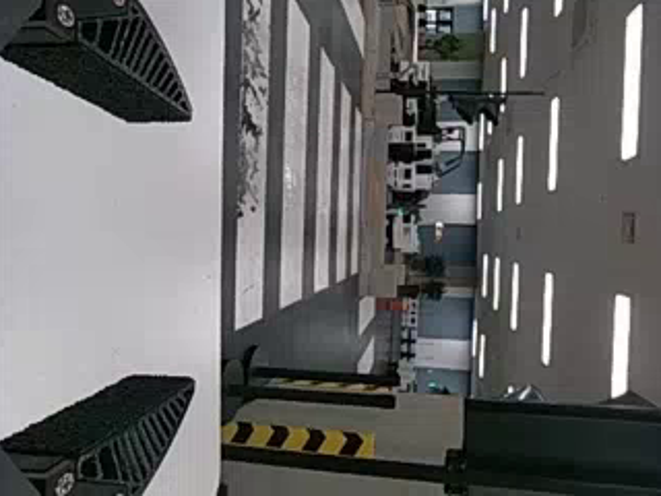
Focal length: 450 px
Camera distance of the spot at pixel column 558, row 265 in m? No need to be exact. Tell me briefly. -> 5.5 m, roughly.
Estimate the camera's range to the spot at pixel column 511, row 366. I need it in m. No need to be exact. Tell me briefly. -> I'd say 8.1 m.
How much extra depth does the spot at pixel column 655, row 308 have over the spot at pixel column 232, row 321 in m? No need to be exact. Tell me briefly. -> Estimated 0.7 m.
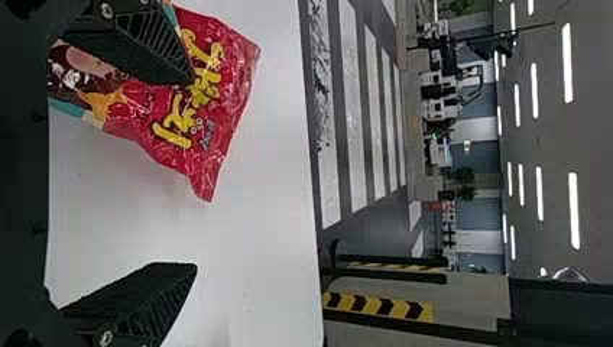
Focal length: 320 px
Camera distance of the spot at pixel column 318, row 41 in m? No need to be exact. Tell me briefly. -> 2.6 m, roughly.
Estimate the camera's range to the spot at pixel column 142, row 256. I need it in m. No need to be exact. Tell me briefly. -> I'd say 0.3 m.
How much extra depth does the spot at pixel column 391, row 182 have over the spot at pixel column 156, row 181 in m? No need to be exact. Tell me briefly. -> Estimated 4.6 m.
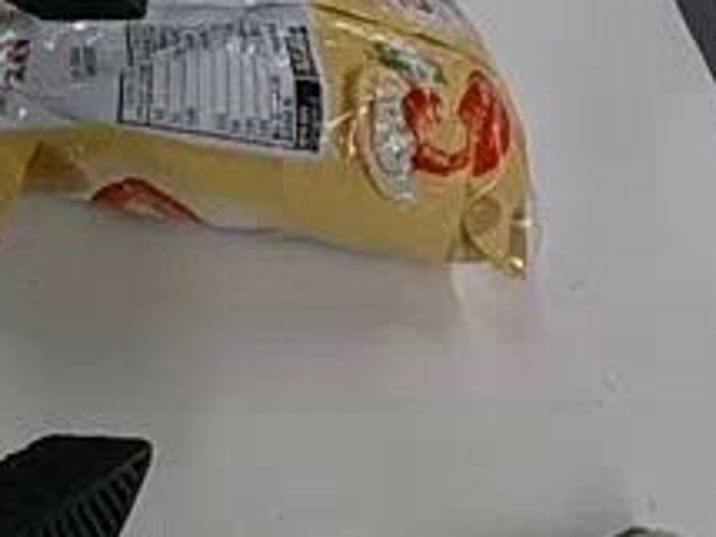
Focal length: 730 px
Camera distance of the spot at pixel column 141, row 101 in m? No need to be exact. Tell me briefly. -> 0.2 m, roughly.
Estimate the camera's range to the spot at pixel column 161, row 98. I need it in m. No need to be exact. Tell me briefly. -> I'd say 0.2 m.
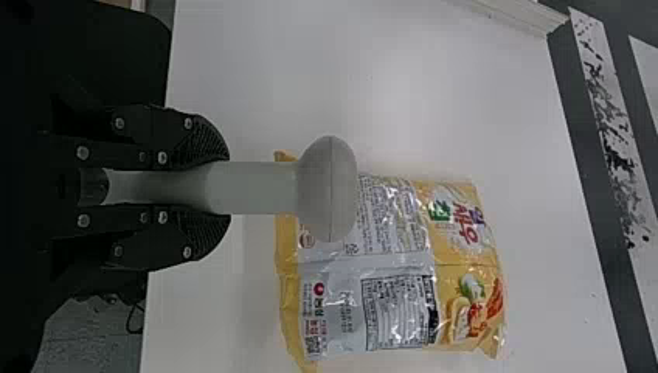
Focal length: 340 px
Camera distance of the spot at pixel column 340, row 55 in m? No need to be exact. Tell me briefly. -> 0.4 m, roughly.
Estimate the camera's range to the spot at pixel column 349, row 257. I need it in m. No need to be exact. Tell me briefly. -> I'd say 0.3 m.
